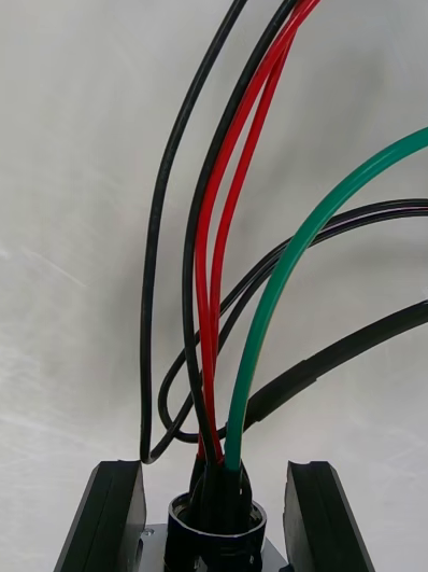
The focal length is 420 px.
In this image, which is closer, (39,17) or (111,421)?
(39,17)

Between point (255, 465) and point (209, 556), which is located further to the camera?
point (255, 465)

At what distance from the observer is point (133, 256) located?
0.12 metres

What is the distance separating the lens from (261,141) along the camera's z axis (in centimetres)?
11.5

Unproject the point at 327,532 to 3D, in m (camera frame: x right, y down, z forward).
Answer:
(0.020, 0.043, 0.072)

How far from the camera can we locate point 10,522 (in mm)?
130

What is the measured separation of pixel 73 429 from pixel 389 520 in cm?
11.8

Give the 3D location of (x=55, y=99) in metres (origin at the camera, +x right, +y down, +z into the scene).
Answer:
(-0.040, -0.047, 0.107)

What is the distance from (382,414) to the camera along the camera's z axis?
14.1 centimetres

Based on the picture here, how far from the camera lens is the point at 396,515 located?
0.15 meters

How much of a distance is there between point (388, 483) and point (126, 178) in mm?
136

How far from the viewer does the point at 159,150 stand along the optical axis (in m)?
0.11

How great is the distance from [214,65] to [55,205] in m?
0.06

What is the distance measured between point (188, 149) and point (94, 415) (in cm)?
8.2

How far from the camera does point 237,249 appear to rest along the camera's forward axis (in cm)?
12.1

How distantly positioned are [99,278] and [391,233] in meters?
0.09

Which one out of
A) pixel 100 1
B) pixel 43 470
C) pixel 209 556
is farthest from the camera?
pixel 43 470

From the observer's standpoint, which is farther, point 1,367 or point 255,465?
point 255,465

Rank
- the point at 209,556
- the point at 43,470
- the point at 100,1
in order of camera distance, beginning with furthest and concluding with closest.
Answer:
the point at 43,470 → the point at 100,1 → the point at 209,556

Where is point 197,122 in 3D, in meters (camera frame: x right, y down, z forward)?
(-0.004, -0.044, 0.113)

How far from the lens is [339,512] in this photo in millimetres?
77

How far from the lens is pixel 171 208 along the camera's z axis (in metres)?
0.12

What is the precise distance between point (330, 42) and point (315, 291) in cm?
6.8
